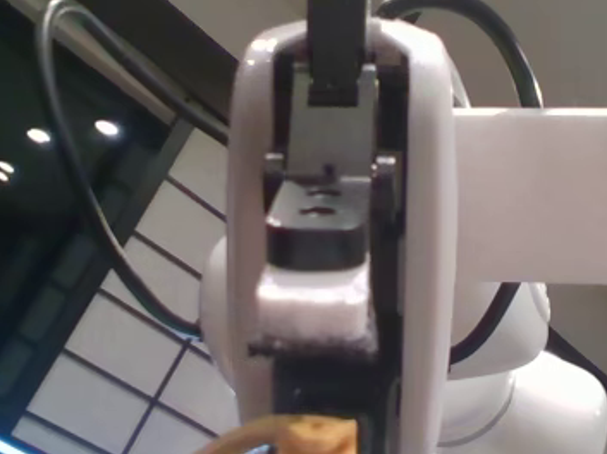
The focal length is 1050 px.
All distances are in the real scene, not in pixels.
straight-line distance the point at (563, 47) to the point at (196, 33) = 89 cm
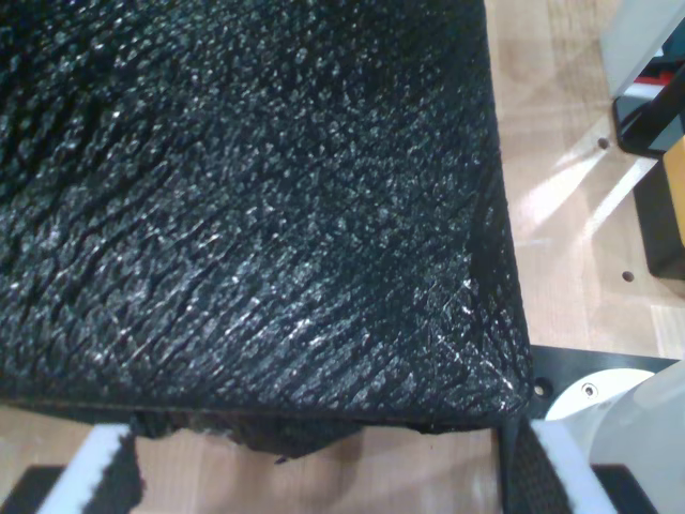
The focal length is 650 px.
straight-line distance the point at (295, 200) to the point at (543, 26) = 31 cm
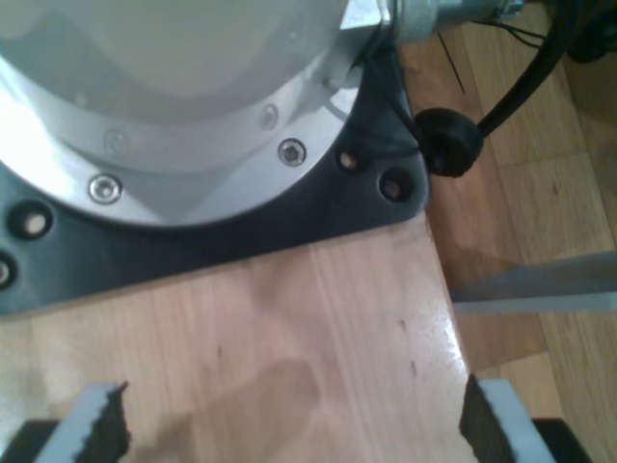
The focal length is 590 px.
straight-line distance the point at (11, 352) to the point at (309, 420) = 9 cm
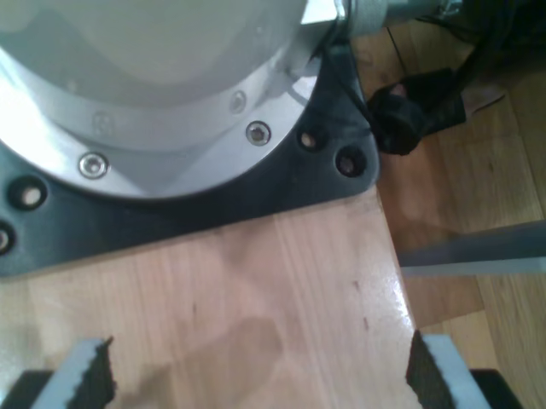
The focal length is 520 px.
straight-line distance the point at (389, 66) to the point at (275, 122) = 98 cm
